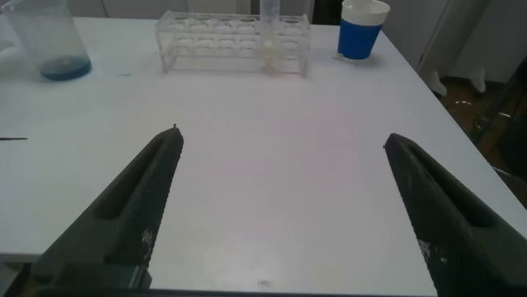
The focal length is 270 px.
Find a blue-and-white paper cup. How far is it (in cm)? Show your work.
Pixel: (365, 12)
Edge pixels: (340, 28), (378, 32)
Apparent span = √((378 - 340)² + (32 - 28)²) = 38 px
True span ≈ 6.4 cm
Distance = focal length × true span / apparent span = 270 × 6.4 / 38 = 45.5 cm
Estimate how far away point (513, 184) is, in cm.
111.3
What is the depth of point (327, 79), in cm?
43.8
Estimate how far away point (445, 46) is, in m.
1.50
